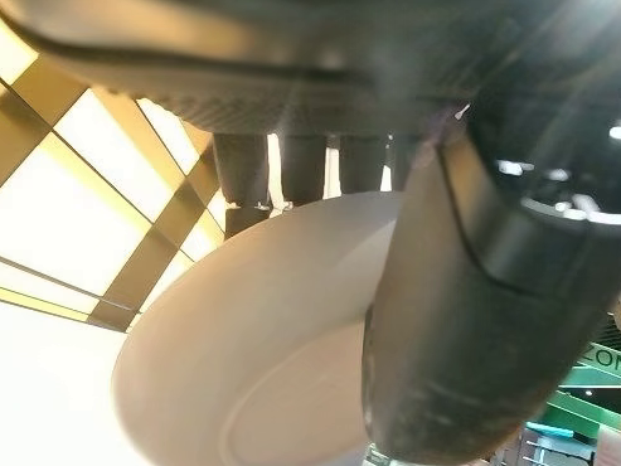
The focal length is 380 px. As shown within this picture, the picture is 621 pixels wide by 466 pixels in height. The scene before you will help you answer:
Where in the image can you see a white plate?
[253,373]

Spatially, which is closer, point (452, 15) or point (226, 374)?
point (452, 15)

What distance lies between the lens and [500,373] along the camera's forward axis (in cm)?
5.9

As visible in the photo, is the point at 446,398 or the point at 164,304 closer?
the point at 446,398

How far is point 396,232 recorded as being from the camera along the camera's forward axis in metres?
0.07

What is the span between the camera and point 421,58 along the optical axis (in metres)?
0.05

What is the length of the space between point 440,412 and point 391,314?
0.02 metres

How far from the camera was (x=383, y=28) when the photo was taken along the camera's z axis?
0.05 m

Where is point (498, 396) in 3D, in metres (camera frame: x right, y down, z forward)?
(0.032, 0.028, 0.061)

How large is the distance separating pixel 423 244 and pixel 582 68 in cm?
3.1

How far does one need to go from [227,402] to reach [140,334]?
0.03 meters

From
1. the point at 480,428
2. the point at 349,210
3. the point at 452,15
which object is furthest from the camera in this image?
the point at 349,210

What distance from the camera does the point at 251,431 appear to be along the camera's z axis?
0.10 metres

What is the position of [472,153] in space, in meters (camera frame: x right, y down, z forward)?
(0.021, -0.010, 0.049)

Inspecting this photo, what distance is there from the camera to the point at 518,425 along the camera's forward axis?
0.07 m

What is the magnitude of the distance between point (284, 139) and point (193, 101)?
0.165 feet

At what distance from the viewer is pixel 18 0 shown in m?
0.05

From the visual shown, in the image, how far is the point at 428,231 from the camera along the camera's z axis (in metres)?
0.06
